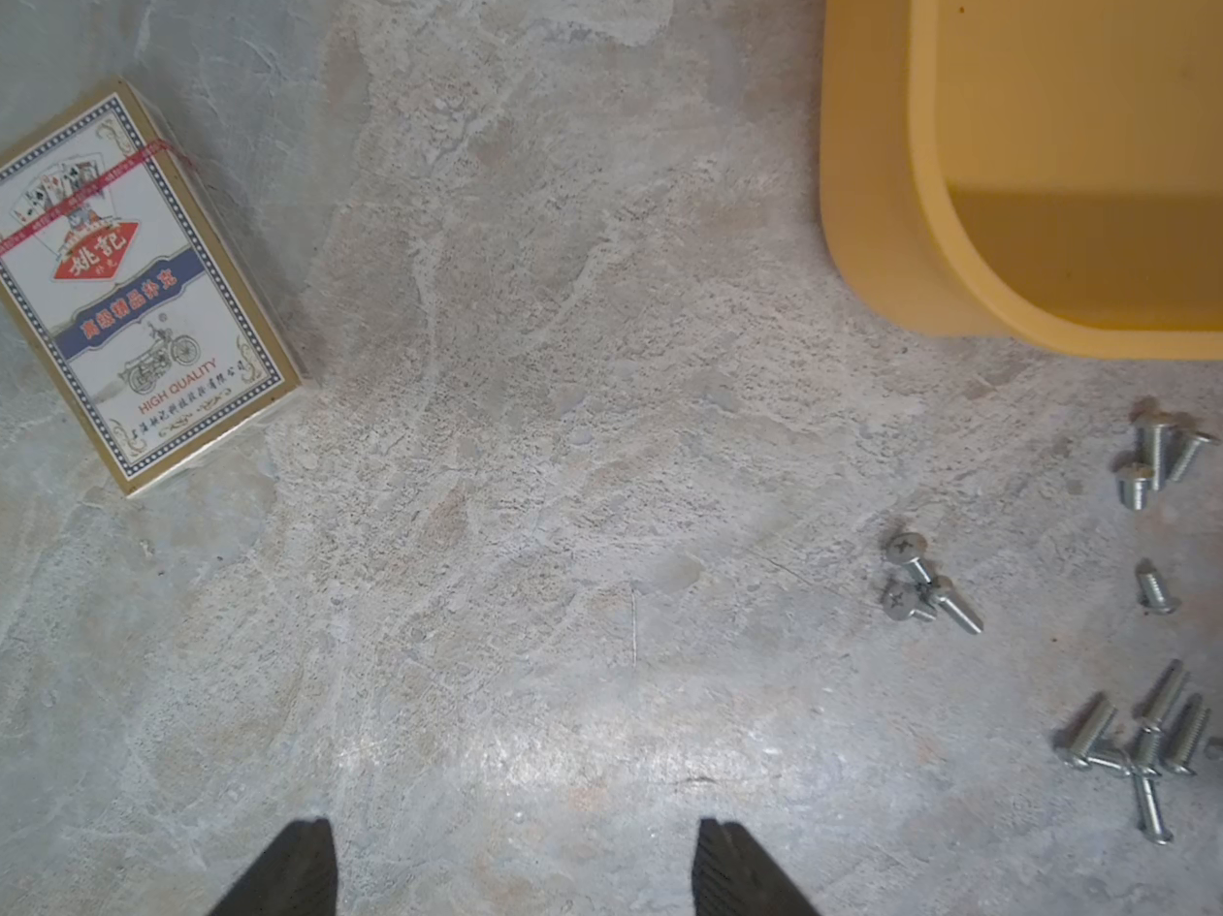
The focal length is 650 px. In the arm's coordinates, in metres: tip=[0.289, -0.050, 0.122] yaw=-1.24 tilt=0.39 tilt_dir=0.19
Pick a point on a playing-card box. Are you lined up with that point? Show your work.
Playing-card box: pixel (124, 288)
Going straight down, the gripper lands at: (506, 607)
Error right in the image ≈ -0.100 m
Error up in the image ≈ 0.089 m
Image right, in the arm's axes = (cos(yaw), sin(yaw)) = (cos(-1.24), sin(-1.24)) = (0.325, -0.946)
Image up, in the arm's axes = (-sin(yaw), cos(yaw)) = (0.946, 0.325)
Move = error right × image right + error up × image up = -0.100 × (0.325, -0.946) + 0.089 × (0.946, 0.325) = (0.052, 0.124) m
New position = tip + move = (0.289, -0.050) + (0.052, 0.124) = (0.341, 0.074) m
Distance to move = √(0.052² + 0.124²) = 0.134 m
Lined up (within 0.02 m)? 0.134 ≥ 0.02, so no
